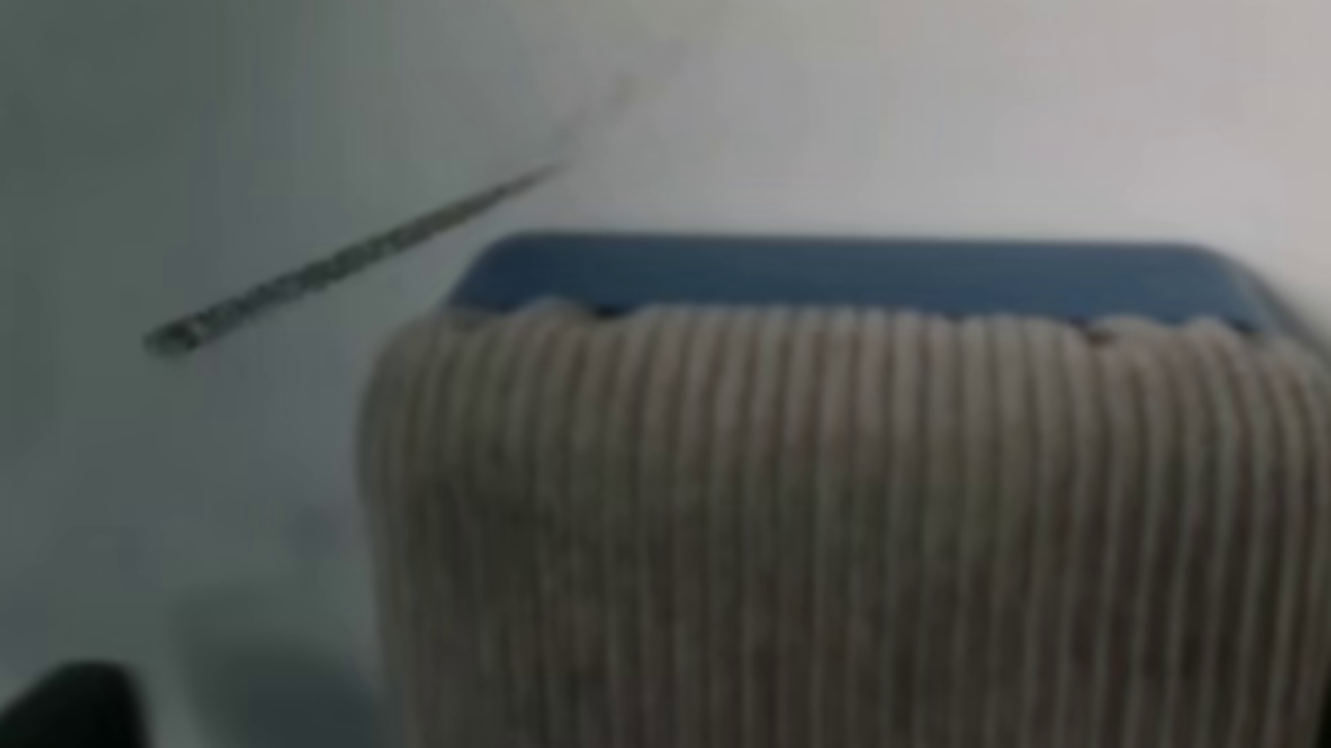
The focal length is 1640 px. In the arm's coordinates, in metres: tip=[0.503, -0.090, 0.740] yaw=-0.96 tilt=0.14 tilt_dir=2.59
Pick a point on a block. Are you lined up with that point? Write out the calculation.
Block: at (857, 614)
Going straight down, the gripper lands at: (720, 701)
Gap right in the image ≈ 0.009 m
Gap up in the image ≈ 0.020 m
Image right, in the arm's axes = (cos(yaw), sin(yaw)) = (cos(-0.96), sin(-0.96)) = (0.574, -0.819)
Image up, in the arm's axes = (-sin(yaw), cos(yaw)) = (0.819, 0.574)
Move = gap right * image right + gap up * image up = 0.009 * (0.574, -0.819) + 0.020 * (0.819, 0.574) = (0.022, 0.004) m
New position = tip + move = (0.503, -0.090) + (0.022, 0.004) = (0.525, -0.086) m
Length of the move = sqrt(0.022^2 + 0.004^2) = 0.022 m
Lined up (within 0.02 m)? 0.022 >= 0.02, so no
